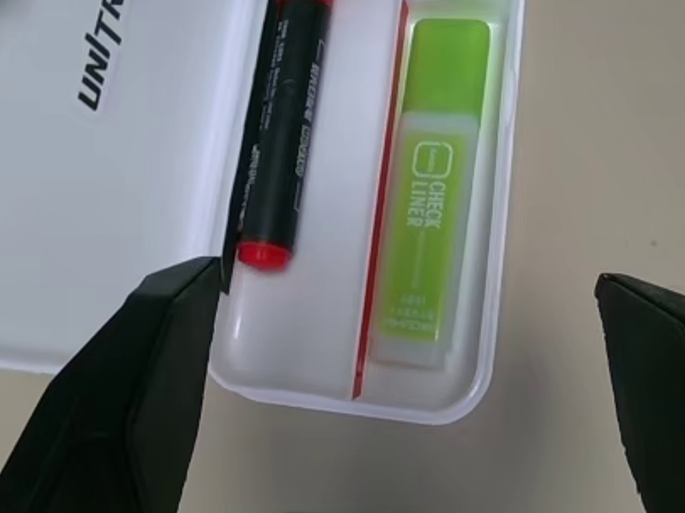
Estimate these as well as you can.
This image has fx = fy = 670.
### Farther one, the spot at pixel (177, 404) or the green stick located at (436, 186)?
It's the green stick located at (436, 186).

### Tell me the distance from the viewpoint to the marker located at (287, 102). Report lengths in metres.
The depth is 0.218 m.

### hey which is further back, the spot at pixel (675, 480) or the spot at pixel (132, 264)
My answer is the spot at pixel (132, 264).

### Length of the straight line joining the marker located at (287, 102) and the green stick located at (436, 186) in metres?
Roughly 0.057 m in a straight line.

